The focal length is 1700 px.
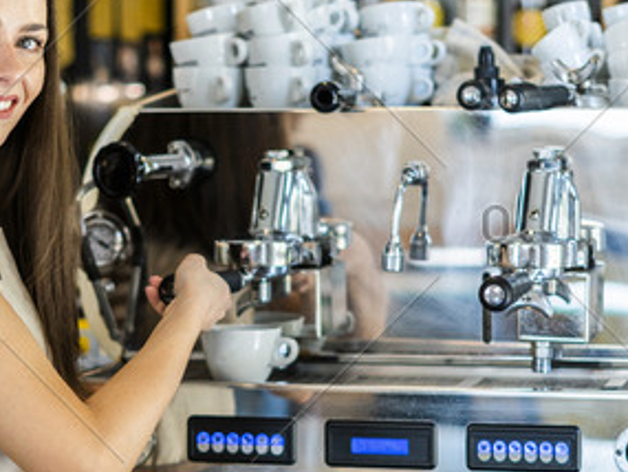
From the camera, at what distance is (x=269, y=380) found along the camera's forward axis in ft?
6.82

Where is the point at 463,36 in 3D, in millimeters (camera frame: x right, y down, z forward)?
(221, -295, 2562)

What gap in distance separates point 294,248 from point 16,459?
2.26 ft

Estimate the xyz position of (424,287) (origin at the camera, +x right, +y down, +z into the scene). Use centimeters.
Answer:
(15, 7, 226)

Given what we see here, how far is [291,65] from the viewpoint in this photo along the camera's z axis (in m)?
2.34

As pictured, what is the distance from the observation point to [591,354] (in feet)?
7.19

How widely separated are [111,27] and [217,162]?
7.22ft

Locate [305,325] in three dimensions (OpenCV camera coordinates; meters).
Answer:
(-0.01, 0.12, 2.24)

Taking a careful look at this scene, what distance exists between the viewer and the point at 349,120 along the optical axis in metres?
2.27

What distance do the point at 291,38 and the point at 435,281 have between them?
0.38 metres

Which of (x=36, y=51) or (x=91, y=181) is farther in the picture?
(x=91, y=181)

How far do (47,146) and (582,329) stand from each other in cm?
74

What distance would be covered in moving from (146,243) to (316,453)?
47 centimetres

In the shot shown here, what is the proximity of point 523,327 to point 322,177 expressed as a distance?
350 millimetres

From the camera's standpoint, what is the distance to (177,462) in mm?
2030

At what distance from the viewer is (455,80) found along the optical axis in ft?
7.96

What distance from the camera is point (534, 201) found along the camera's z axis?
6.62 feet

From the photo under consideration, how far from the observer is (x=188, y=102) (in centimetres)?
238

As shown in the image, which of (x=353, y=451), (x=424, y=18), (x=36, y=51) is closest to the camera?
(x=36, y=51)

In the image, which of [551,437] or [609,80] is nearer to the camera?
[551,437]

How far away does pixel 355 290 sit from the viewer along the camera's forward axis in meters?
2.28

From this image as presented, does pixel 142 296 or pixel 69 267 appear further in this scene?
pixel 142 296

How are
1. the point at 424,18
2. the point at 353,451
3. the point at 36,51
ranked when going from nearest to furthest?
the point at 36,51 < the point at 353,451 < the point at 424,18
